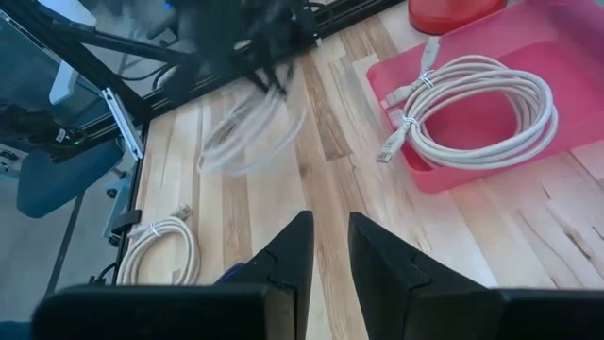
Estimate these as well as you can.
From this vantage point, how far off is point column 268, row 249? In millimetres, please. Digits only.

75

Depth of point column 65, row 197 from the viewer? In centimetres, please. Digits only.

134.0

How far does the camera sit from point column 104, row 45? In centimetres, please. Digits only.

54.8

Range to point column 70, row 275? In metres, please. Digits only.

1.813

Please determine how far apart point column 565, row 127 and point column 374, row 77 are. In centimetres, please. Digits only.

22.1

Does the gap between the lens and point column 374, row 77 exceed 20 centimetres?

Yes

